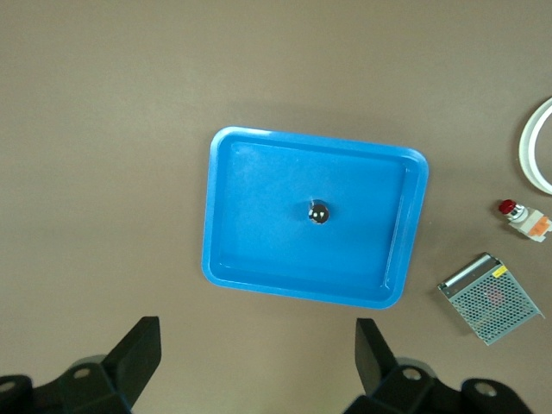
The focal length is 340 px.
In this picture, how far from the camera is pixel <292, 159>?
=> 21.2 inches.
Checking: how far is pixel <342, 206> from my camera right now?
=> Close to 21.7 inches.
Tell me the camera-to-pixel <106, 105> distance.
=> The camera is 21.4 inches from pixel <106, 105>.
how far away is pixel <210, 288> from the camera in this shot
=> Approximately 23.6 inches.
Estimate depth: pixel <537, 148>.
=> Roughly 20.3 inches from the viewpoint.
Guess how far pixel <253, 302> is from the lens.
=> Approximately 23.6 inches.
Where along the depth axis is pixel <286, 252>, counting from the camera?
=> Roughly 22.6 inches.
